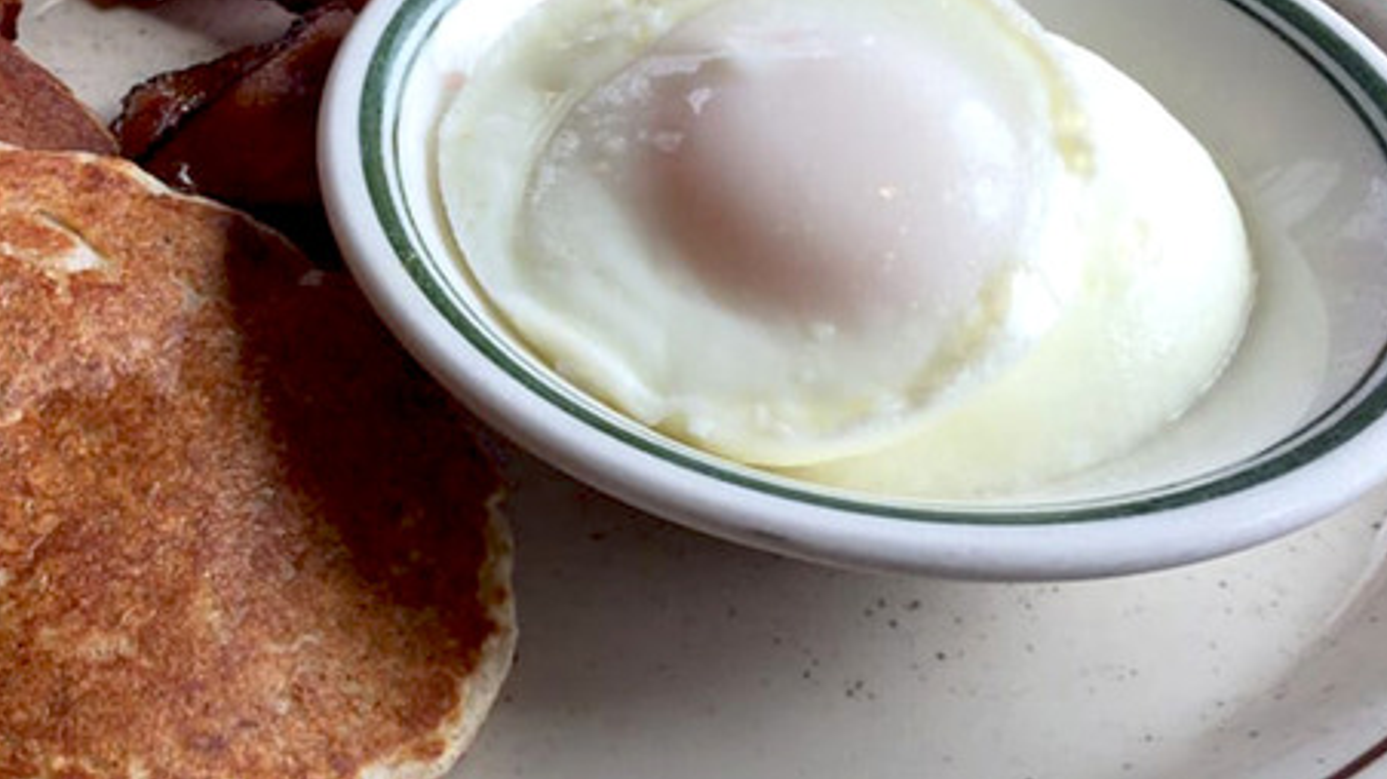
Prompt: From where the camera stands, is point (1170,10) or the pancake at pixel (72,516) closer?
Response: The pancake at pixel (72,516)

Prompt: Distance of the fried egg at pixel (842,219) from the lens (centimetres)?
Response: 28.0 centimetres

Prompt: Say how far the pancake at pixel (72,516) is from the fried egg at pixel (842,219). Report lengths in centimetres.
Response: 8.2 centimetres

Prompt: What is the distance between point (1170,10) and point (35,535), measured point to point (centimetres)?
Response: 14.8 centimetres

